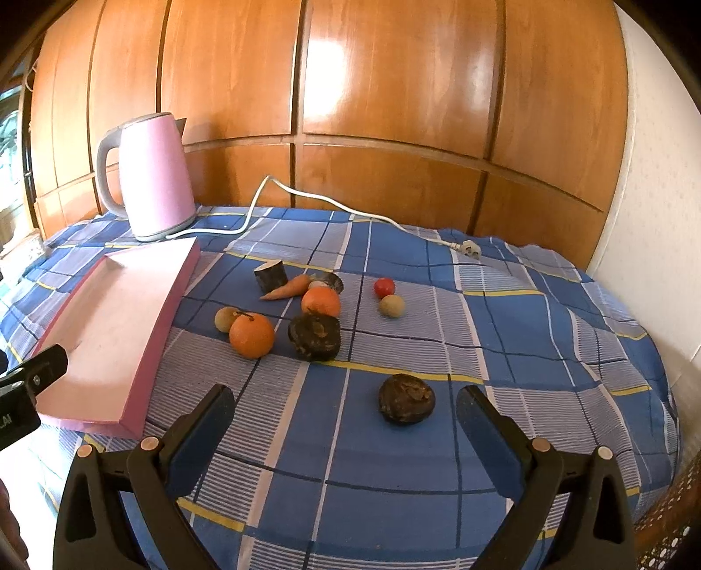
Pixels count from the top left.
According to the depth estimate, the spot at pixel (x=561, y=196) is 17 inches from the camera.
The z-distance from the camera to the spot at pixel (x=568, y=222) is 18 inches.
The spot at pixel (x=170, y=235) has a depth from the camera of 16 inches.
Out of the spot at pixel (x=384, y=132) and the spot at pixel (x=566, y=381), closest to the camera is the spot at pixel (x=566, y=381).
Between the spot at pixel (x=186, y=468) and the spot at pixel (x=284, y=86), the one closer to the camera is the spot at pixel (x=186, y=468).
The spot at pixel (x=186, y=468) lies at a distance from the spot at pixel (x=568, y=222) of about 29 inches.
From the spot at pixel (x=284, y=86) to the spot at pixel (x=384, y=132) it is 9 inches.
